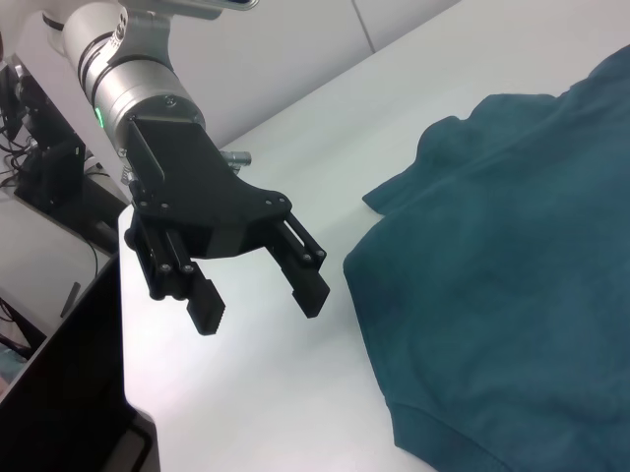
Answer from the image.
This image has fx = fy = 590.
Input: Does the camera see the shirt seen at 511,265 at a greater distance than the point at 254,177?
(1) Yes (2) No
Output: (2) No
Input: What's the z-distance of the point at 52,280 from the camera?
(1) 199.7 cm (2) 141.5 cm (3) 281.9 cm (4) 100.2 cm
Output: (1) 199.7 cm
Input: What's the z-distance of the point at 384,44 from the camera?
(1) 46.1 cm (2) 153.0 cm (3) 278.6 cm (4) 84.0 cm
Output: (4) 84.0 cm
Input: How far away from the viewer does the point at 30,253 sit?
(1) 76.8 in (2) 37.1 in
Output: (1) 76.8 in
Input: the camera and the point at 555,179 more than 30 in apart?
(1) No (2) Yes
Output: (1) No
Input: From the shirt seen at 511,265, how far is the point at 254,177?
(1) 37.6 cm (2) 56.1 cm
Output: (1) 37.6 cm
